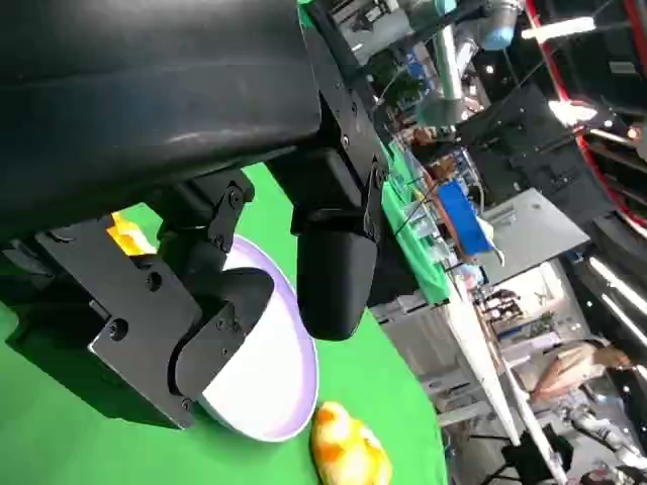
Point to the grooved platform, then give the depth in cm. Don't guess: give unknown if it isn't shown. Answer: unknown
Between the spot at <279, 250> and the spot at <274, 347>, which is nearer the lens? Answer in a sentence. Answer: Of the spot at <274, 347> and the spot at <279, 250>, the one in front from the camera's view is the spot at <274, 347>.
Locate the plate and estimate the distance from the camera (cm). Don't guess: give unknown if it isn't shown. Answer: <272, 380>, 38 cm
